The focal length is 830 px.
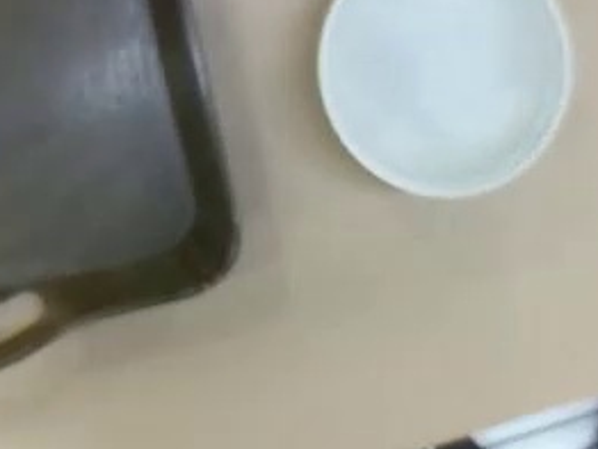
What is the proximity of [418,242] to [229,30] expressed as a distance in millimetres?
142

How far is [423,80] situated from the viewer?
1.243 feet

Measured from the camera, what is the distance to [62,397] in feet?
1.331

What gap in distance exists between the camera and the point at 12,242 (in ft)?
1.246

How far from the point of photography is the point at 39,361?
39.8cm

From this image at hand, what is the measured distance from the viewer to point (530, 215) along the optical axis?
1.365 ft

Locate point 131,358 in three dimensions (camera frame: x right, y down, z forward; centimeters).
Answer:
(-8.5, 6.8, 40.9)

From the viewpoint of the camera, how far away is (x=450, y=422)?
433 millimetres

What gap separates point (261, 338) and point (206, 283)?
56 mm

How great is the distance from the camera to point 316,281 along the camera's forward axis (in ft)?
1.370

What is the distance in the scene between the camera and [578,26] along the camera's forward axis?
15.60 inches

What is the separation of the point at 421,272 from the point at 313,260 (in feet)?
0.183

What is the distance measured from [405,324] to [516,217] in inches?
3.15

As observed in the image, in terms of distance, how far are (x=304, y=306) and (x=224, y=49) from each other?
13.5cm

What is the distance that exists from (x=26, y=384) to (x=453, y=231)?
0.757ft

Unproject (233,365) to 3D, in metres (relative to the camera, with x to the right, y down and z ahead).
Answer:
(-0.033, 0.073, 0.420)

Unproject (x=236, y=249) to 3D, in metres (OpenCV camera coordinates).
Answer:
(-0.028, 0.011, 0.369)

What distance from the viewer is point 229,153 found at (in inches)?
15.45
